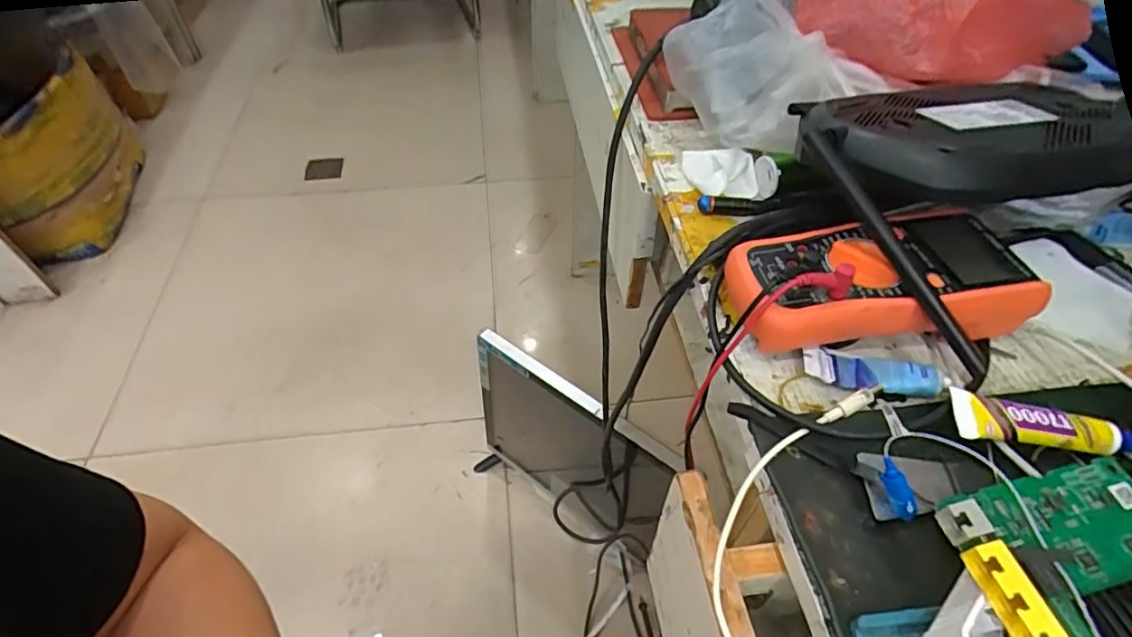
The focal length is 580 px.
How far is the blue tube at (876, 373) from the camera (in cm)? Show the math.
Opposite edges: (803, 362), (947, 385)
Actual span ≈ 9.0 cm
Span in pixels = √((947 - 803)² + (385 - 362)²) = 146 px
Distance from the camera = focal length × actual span / span in pixels = 580 × 9.0 / 146 = 35.8 cm
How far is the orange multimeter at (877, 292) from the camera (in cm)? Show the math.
Opposite edges: (726, 302), (1048, 282)
Actual span ≈ 20.9 cm
Span in pixels = √((1048 - 726)² + (302 - 282)²) = 323 px
Distance from the camera = focal length × actual span / span in pixels = 580 × 20.9 / 323 = 37.5 cm
